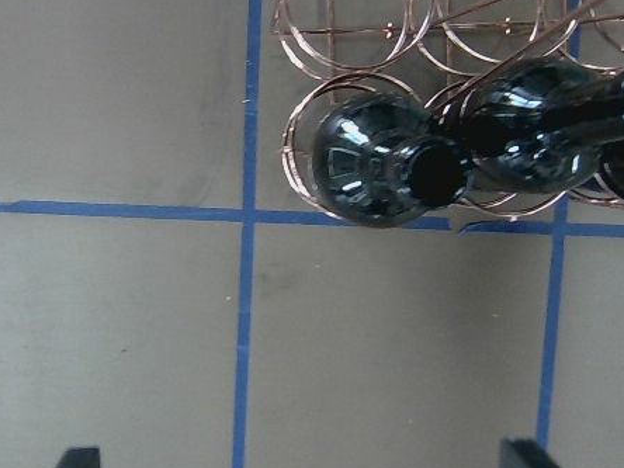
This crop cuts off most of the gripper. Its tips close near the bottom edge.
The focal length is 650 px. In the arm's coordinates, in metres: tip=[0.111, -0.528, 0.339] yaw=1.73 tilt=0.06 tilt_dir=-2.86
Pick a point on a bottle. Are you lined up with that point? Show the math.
Bottle: pixel (415, 170)
Where the gripper would land: (268, 276)
Gap right in the image ≈ 0.049 m
Gap up in the image ≈ 0.072 m
Image right, in the arm's axes = (cos(yaw), sin(yaw)) = (cos(1.73), sin(1.73)) = (-0.159, 0.987)
Image up, in the arm's axes = (-sin(yaw), cos(yaw)) = (-0.987, -0.159)
Move = gap right · image right + gap up · image up = 0.049 · (-0.159, 0.987) + 0.072 · (-0.987, -0.159) = (-0.079, 0.037) m
Goal = tip + move = (0.111, -0.528) + (-0.079, 0.037) = (0.032, -0.491) m
Distance to move = √((-0.079)² + 0.037²) = 0.087 m
Lined up (within 0.02 m)? 0.087 ≥ 0.02, so no
